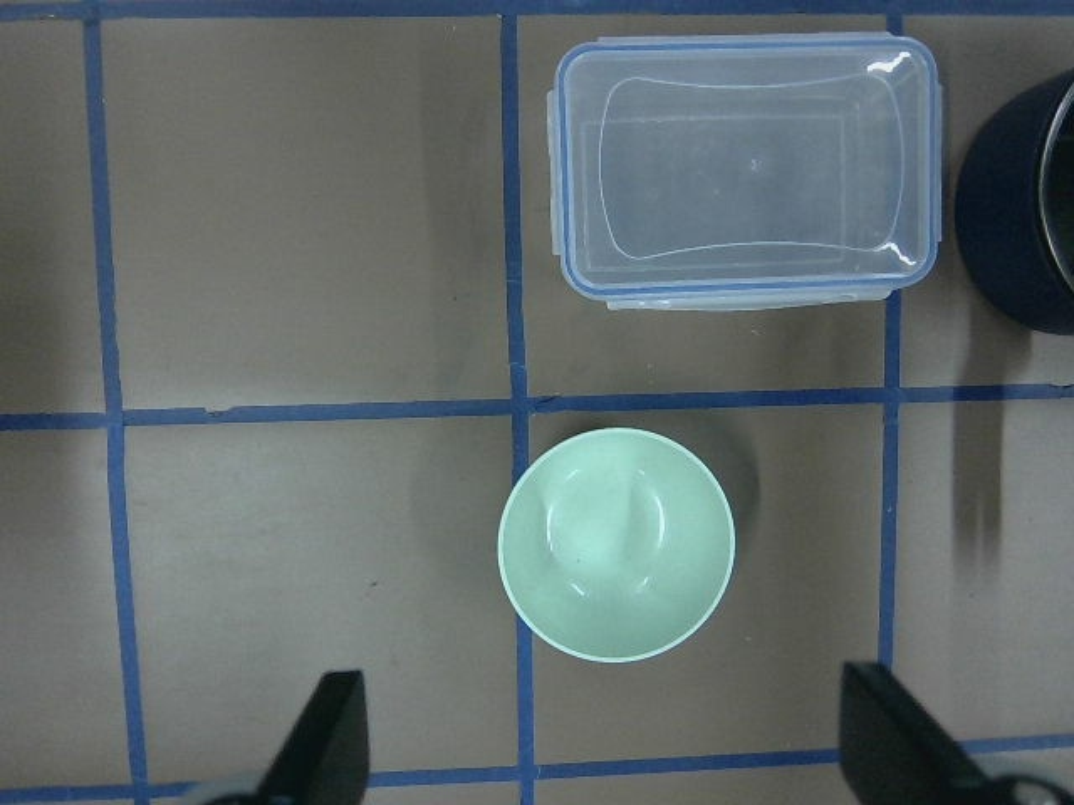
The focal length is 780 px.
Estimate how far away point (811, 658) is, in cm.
50.7
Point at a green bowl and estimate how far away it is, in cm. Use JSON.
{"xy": [616, 527], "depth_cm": 48.4}
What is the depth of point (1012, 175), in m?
0.427
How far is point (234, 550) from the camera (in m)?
0.479
